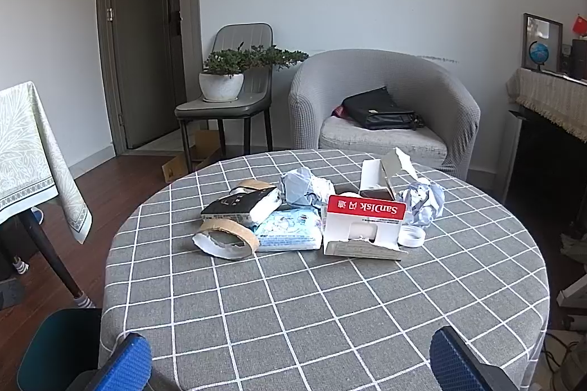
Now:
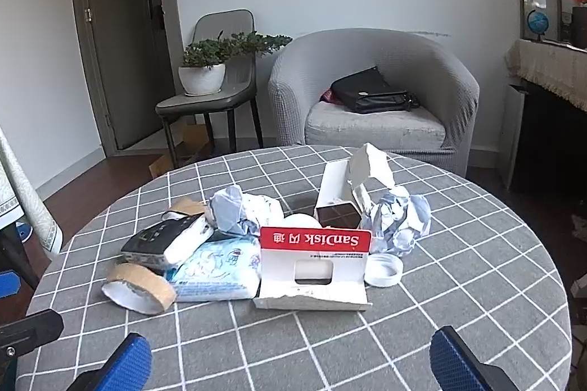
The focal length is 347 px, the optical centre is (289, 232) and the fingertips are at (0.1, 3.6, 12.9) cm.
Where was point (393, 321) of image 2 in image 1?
[420, 268]
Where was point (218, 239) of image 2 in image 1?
[285, 209]
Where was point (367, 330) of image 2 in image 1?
[403, 272]
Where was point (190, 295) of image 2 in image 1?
[269, 245]
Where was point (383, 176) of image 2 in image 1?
[410, 171]
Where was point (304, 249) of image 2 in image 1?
[358, 214]
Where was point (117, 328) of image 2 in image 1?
[205, 269]
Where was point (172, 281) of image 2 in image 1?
[255, 234]
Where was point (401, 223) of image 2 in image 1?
[424, 202]
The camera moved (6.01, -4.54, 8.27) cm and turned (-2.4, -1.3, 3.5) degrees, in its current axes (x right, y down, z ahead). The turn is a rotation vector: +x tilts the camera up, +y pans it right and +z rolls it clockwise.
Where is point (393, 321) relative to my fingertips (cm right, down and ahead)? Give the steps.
Match in image 1: (420, 268)
Lens distortion: small
With the camera's turn undone = (420, 268) rotated by (2.4, 1.3, -3.5) degrees = (430, 245)
Disparity in y = 245 - 321 = -76 px
Pixels from centre = 245 - 232 = 13 px
Depth = (focal length * move down - pixels from centre * move ahead) / disparity = (347 * (-4.54) - 13 * 8.27) / (-76) = (-1575.38 - 107.51) / (-76) = -1682.89 / (-76) = 22.1 cm
Right of the camera ≈ 7.0 cm
Down from the camera ≈ 6.0 cm
Offset = (right, down, depth) - fingertips = (7.0, 6.0, 22.1) - (0.1, 3.6, 12.9) = (6.9, 2.4, 9.2) cm
Between the fingers? no
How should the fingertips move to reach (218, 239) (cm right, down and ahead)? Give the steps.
Match in image 1: (285, 209)
Lens distortion: small
With the camera's turn undone = (285, 209) rotated by (2.4, 1.3, -3.5) degrees = (291, 194)
Disparity in x = 291 - 218 = 73 px
Pixels from centre = 291 - 289 = 2 px
Depth = (focal length * move right - pixels from centre * move ahead) / disparity = (347 * 6.01 - 2 * 8.27) / 73 = (2085.47 - 16.54) / 73 = 2068.93 / 73 = 28.3 cm
Right of the camera = (x - centre x) * depth / focal length = (218 - 289) * 28.3 / 347 = -5.8 cm
Down from the camera = (y - centre y) * depth / focal length = (239 - 232) * 28.3 / 347 = 0.6 cm
Offset = (right, down, depth) - fingertips = (-5.8, 0.6, 28.3) - (0.1, 3.6, 12.9) = (-5.9, -3.0, 15.4) cm
Between the fingers? no
